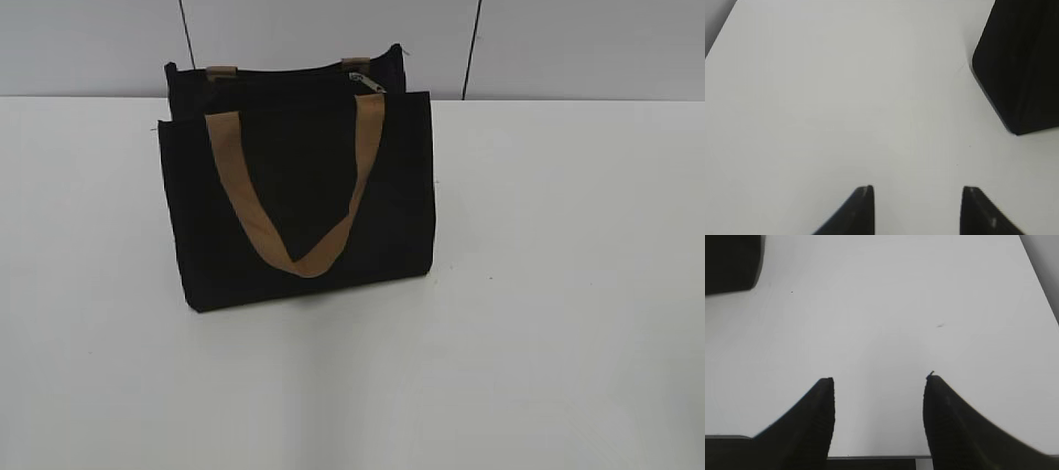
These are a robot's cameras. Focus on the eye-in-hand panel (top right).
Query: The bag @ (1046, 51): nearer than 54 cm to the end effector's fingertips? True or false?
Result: true
